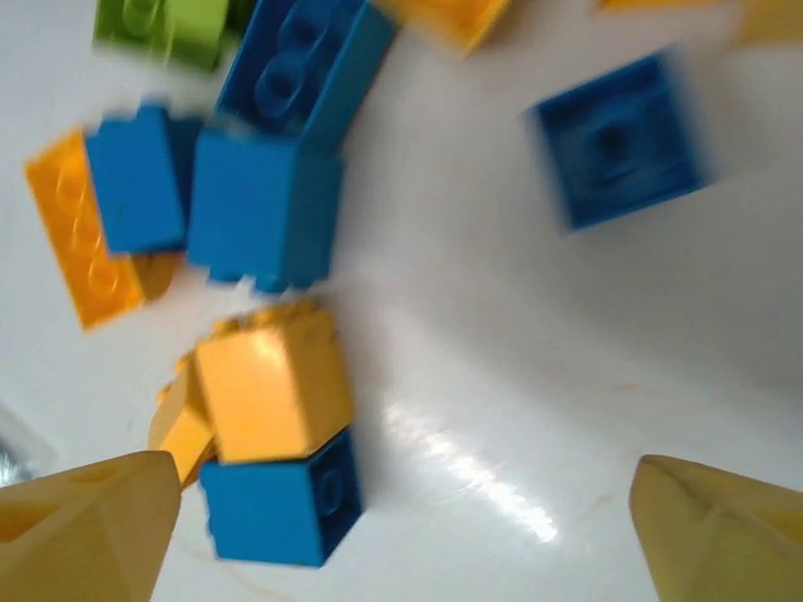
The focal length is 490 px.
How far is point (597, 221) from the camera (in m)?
0.114
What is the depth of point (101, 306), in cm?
17.0
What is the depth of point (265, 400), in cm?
14.1
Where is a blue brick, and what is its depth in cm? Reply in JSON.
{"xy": [282, 513], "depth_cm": 14.7}
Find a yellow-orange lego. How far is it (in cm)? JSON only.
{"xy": [107, 287], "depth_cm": 16.9}
